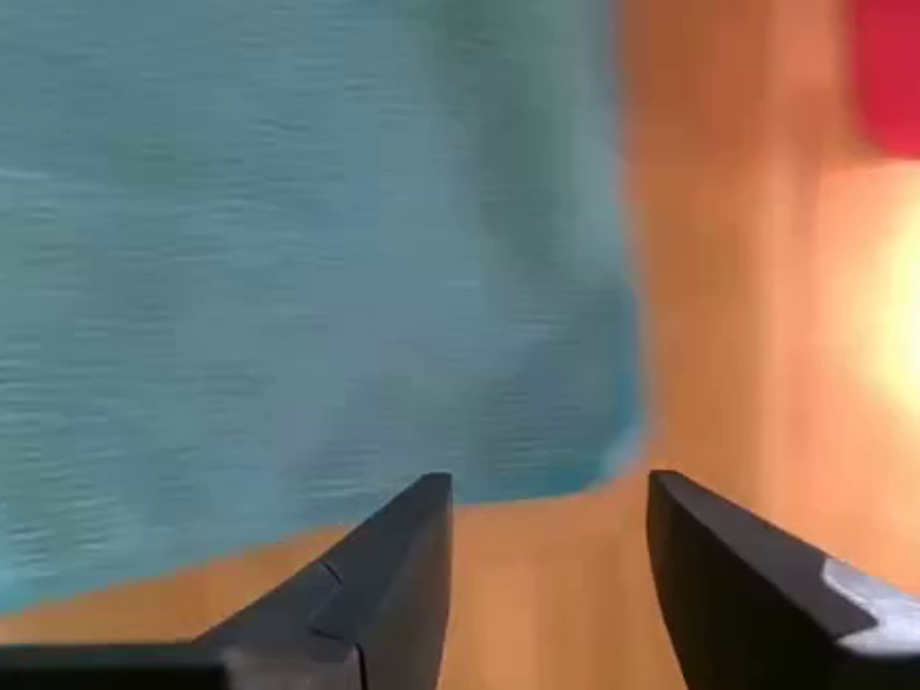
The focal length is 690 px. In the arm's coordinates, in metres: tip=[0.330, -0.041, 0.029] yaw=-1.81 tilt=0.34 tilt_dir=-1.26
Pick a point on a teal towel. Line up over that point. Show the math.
Teal towel: at (218, 282)
Spot straight below the gripper: (484, 436)
Error right in the picture ≈ -0.050 m
Error up in the picture ≈ 0.033 m
Picture right, in the arm's axes = (cos(yaw), sin(yaw)) = (cos(-1.81), sin(-1.81)) = (-0.237, -0.972)
Picture up, in the arm's axes = (-sin(yaw), cos(yaw)) = (0.972, -0.237)
Move = error right × picture right + error up × picture up = -0.050 × (-0.237, -0.972) + 0.033 × (0.972, -0.237) = (0.044, 0.041) m
Goal = tip + move = (0.330, -0.041) + (0.044, 0.041) = (0.374, 0.000) m
Length of the move = √(0.044² + 0.041²) = 0.060 m
Lined up already (within 0.02 m)? 0.060 ≥ 0.02, so no
